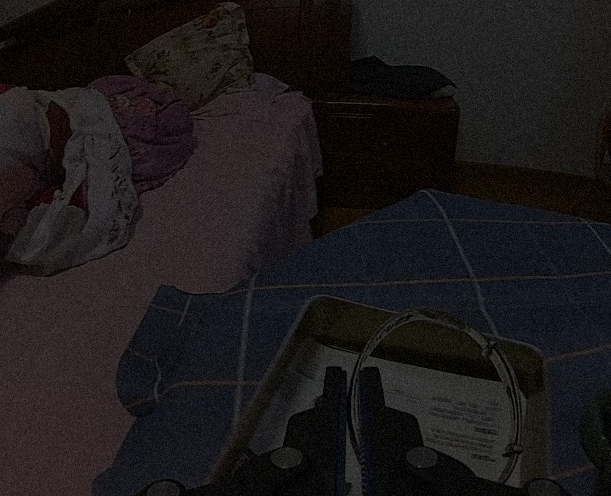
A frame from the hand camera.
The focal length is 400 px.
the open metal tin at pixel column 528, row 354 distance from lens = 20 cm
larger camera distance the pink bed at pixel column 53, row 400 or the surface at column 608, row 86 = the surface at column 608, row 86
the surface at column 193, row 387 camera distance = 23 cm
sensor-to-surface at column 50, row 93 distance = 75 cm
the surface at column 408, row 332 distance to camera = 24 cm
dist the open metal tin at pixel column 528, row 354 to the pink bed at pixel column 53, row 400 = 49 cm
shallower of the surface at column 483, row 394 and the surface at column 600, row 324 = the surface at column 483, row 394
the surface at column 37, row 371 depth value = 42 cm
